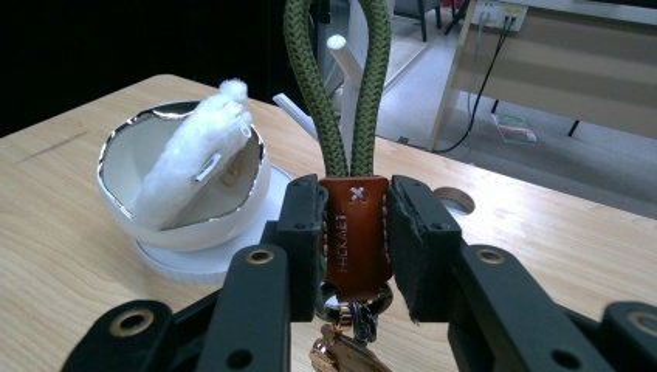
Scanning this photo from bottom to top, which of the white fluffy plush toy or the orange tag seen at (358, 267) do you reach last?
The white fluffy plush toy.
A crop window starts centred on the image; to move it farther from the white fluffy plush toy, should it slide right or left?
Right.
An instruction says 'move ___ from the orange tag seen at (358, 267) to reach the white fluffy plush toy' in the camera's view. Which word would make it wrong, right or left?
Right.
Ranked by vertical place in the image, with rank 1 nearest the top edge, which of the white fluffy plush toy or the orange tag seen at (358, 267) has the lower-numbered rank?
The white fluffy plush toy.
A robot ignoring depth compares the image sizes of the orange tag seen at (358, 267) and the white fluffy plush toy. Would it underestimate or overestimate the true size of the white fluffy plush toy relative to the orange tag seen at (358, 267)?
Underestimate.
